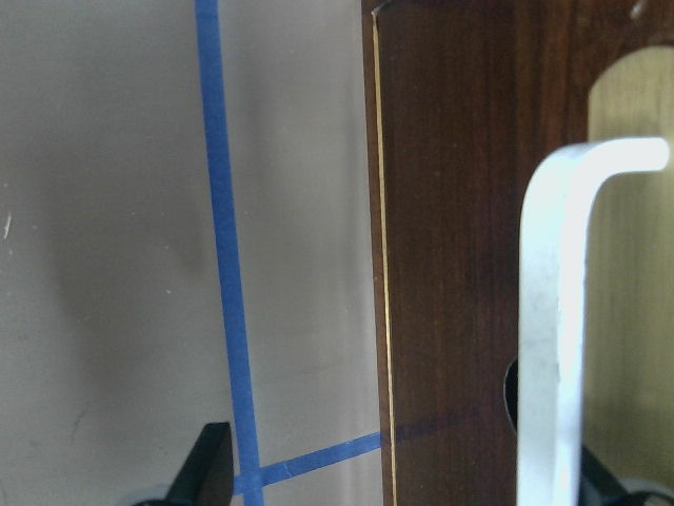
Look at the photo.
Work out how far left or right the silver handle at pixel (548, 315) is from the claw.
Probably 4.0cm right.
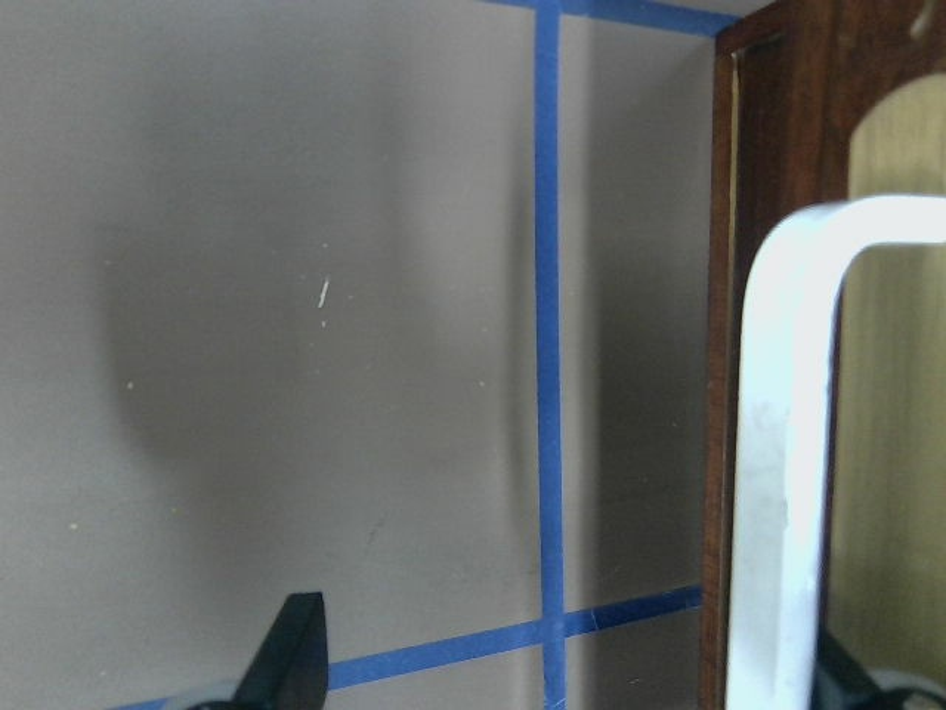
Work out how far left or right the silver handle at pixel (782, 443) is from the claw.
Probably 4.6cm right.
